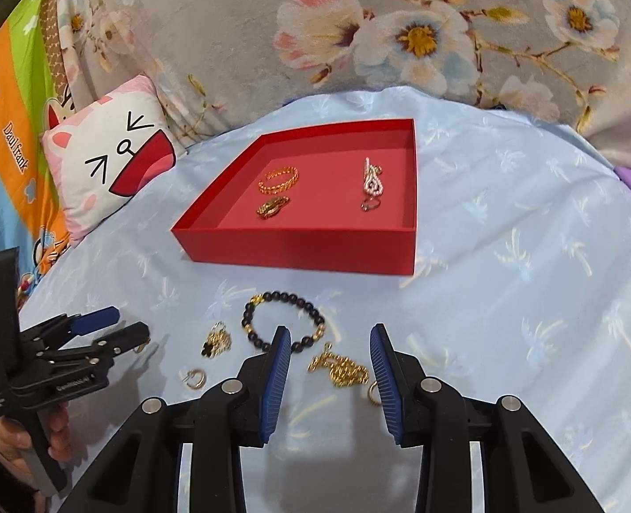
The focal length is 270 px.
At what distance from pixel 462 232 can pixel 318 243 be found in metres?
0.139

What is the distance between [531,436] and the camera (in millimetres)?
45

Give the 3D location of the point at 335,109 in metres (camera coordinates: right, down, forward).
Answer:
(0.034, -0.279, 0.463)

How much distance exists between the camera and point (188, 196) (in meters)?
0.429

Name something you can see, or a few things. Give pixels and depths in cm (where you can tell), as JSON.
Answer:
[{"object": "black bead bracelet", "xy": [284, 319]}, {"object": "gold chain", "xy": [340, 368]}, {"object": "red tray", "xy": [293, 246], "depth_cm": 22.4}]

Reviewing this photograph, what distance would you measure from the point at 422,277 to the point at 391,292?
0.096ft

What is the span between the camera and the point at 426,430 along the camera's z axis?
6.1 centimetres

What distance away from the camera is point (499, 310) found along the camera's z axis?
0.168 metres

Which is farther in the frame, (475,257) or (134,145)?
(134,145)

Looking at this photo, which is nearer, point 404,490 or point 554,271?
point 404,490

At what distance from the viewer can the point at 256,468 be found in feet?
0.421

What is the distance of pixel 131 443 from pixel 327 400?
0.129m

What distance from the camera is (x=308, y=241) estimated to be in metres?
0.215

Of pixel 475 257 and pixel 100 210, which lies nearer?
pixel 475 257

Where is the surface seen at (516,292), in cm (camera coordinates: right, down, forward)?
(15.9, 2.7, 17.2)

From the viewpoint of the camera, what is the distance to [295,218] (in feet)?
1.003

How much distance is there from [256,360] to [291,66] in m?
0.535

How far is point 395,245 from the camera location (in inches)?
7.57
